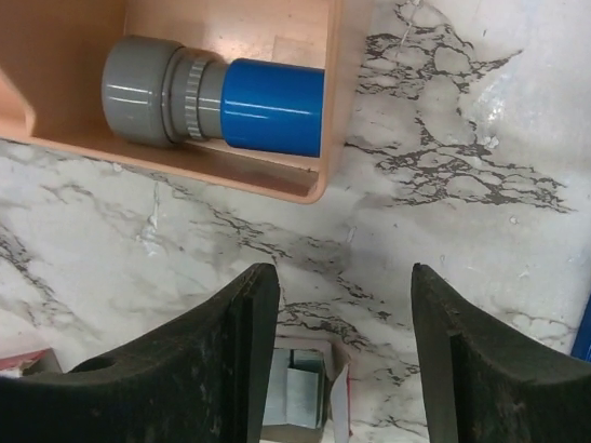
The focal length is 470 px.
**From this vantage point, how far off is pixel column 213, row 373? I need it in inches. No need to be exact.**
3 inches

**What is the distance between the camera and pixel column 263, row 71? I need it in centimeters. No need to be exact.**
14 centimeters

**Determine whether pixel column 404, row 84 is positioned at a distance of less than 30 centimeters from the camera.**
yes

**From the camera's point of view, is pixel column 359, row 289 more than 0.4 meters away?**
no

